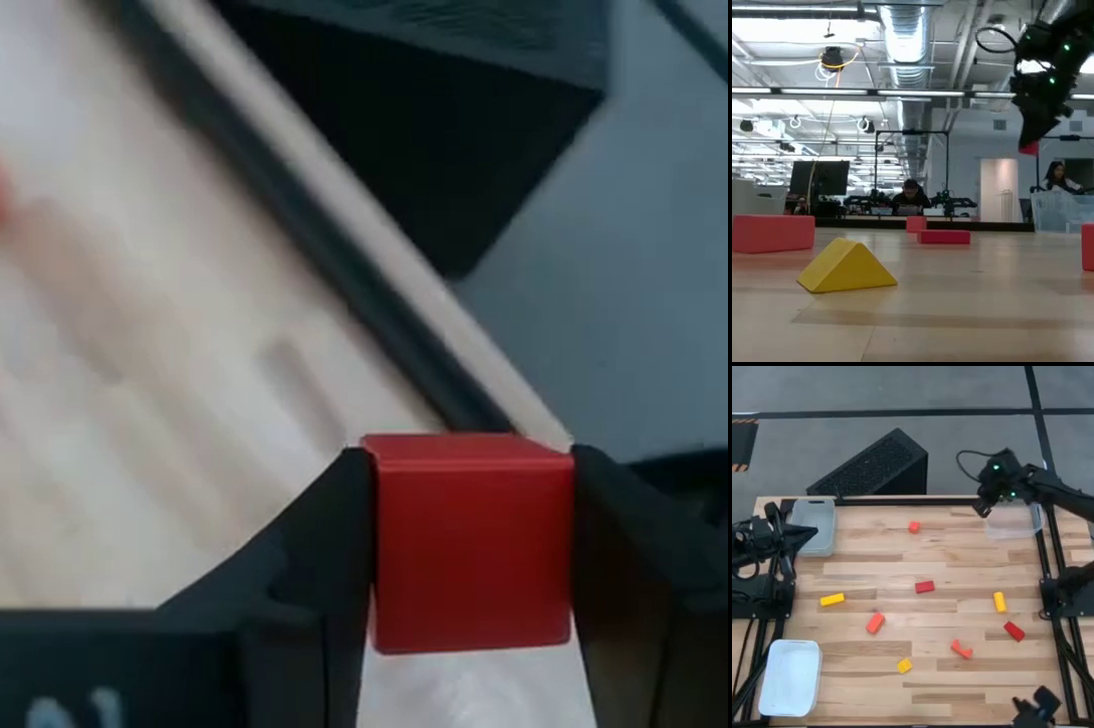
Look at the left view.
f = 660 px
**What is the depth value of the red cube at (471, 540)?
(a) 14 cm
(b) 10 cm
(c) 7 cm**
(b) 10 cm

